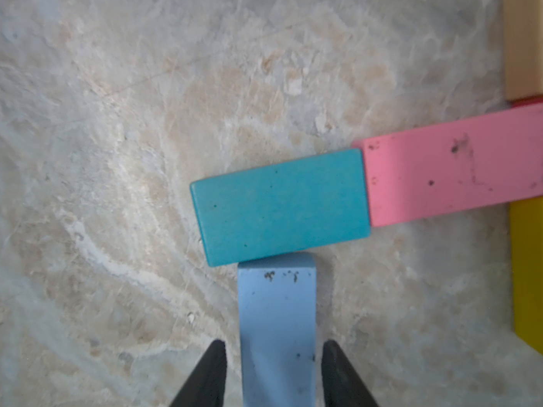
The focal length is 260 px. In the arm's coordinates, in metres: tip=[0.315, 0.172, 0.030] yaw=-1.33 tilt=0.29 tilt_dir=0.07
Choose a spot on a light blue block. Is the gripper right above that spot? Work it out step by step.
Light blue block: pixel (277, 336)
Going straight down, the gripper lands at: (277, 347)
Error right in the picture ≈ -0.001 m
Error up in the picture ≈ 0.004 m
Picture right, in the arm's axes = (cos(yaw), sin(yaw)) = (cos(-1.33), sin(-1.33)) = (0.238, -0.971)
Picture up, in the arm's axes = (-sin(yaw), cos(yaw)) = (0.971, 0.238)
Move = error right × picture right + error up × picture up = -0.001 × (0.238, -0.971) + 0.004 × (0.971, 0.238) = (0.004, 0.002) m
Goal = tip + move = (0.315, 0.172) + (0.004, 0.002) = (0.319, 0.174) m
Length of the move = √(0.004² + 0.002²) = 0.004 m
Lined up (within 0.02 m)? 0.004 < 0.02, so yes
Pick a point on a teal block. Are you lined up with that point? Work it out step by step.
Teal block: pixel (278, 207)
Going straight down, the gripper lands at: (277, 347)
Error right in the picture ≈ -0.001 m
Error up in the picture ≈ 0.051 m
Picture right, in the arm's axes = (cos(yaw), sin(yaw)) = (cos(-1.33), sin(-1.33)) = (0.238, -0.971)
Picture up, in the arm's axes = (-sin(yaw), cos(yaw)) = (0.971, 0.238)
Move = error right × picture right + error up × picture up = -0.001 × (0.238, -0.971) + 0.051 × (0.971, 0.238) = (0.049, 0.013) m
Goal = tip + move = (0.315, 0.172) + (0.049, 0.013) = (0.364, 0.185) m
Length of the move = √(0.049² + 0.013²) = 0.051 m
Lined up (within 0.02 m)? 0.051 ≥ 0.02, so no
